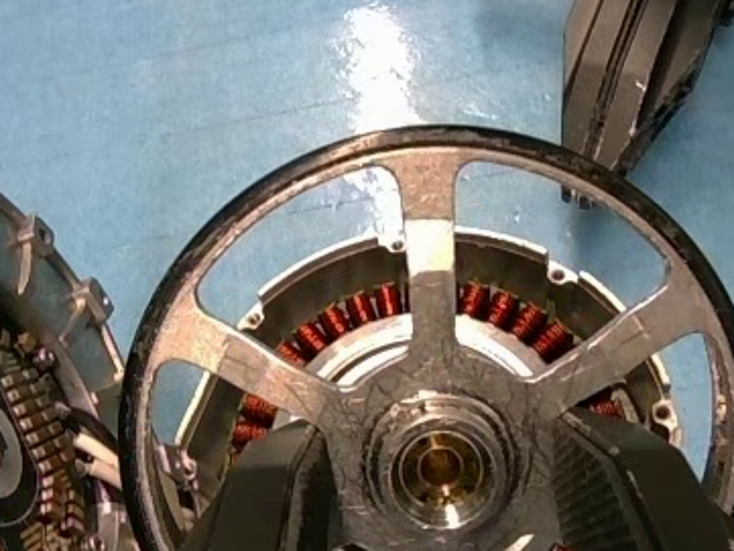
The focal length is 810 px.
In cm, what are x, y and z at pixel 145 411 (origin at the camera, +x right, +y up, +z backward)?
(-2.8, -1.7, -9.9)

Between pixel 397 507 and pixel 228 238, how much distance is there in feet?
0.128

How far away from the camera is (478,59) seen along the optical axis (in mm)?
230

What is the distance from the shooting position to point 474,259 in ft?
0.453

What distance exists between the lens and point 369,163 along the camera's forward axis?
9.4 centimetres

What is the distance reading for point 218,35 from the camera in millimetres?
250

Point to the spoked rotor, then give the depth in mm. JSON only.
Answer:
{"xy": [434, 446], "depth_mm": 95}

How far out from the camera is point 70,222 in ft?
0.723

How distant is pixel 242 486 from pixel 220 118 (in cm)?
16.9

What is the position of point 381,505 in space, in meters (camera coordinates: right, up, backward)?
(0.002, -0.028, -0.097)

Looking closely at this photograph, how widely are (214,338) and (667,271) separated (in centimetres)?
5.5

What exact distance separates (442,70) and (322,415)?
0.156 meters

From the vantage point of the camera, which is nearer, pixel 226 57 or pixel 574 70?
pixel 574 70

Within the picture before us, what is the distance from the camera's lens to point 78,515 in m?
0.122

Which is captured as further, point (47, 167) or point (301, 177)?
point (47, 167)

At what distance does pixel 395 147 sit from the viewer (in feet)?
0.304

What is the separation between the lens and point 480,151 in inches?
3.63

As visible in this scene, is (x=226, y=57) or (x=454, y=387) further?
(x=226, y=57)
